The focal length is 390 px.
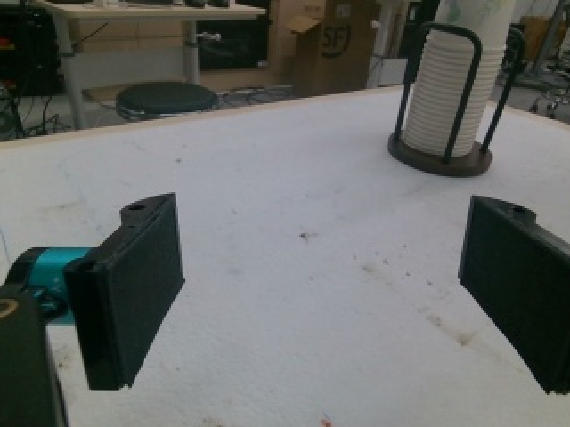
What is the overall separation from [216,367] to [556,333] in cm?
14.6

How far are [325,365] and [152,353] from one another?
83 mm

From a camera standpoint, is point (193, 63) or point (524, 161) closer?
point (524, 161)

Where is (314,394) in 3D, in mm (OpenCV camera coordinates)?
(13, 81, 173)

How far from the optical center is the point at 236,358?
18.5 cm

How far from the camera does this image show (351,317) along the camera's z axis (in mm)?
213

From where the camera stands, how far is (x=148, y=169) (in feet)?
1.123

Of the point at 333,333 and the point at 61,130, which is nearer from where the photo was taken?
the point at 333,333

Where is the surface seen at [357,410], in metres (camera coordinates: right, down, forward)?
(0.032, 0.086, 0.168)

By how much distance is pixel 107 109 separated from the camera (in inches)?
79.45

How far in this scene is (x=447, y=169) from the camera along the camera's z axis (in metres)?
0.373

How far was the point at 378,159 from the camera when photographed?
0.402 meters

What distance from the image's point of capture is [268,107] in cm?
51.7

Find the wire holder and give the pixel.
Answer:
(444, 107)

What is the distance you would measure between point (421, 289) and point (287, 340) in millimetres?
94

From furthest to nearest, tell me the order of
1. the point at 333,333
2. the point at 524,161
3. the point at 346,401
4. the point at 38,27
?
1. the point at 38,27
2. the point at 524,161
3. the point at 333,333
4. the point at 346,401

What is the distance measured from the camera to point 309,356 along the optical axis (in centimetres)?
19.0

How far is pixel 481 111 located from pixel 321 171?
16.7cm
